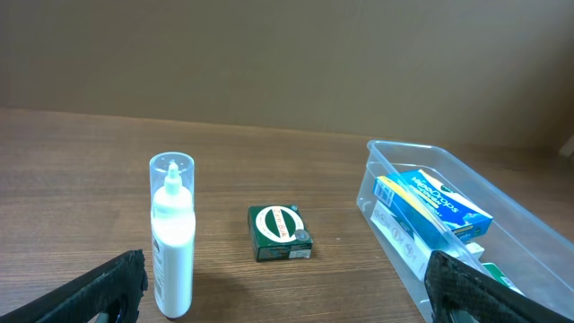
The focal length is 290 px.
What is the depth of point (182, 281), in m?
0.223
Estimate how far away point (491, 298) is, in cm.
6.5
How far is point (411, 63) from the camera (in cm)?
60.6
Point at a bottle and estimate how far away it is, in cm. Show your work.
Position in the image: (172, 166)
Opposite edges: (152, 235), (194, 235)
Size in the image = 194 − 152 = 42 px
Real size ≈ 2.9 cm
Distance = focal length × real size ÷ size in the image = 290 × 2.9 ÷ 42 = 20.0 cm
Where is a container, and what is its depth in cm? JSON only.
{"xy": [531, 252], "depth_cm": 30.3}
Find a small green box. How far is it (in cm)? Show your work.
Position in the image: (282, 241)
Opposite edges: (251, 234), (306, 230)
Size in the image = √((306 − 251)² + (234 − 230)²) = 55 px
Real size ≈ 6.2 cm
Distance = focal length × real size ÷ size in the image = 290 × 6.2 ÷ 55 = 32.7 cm
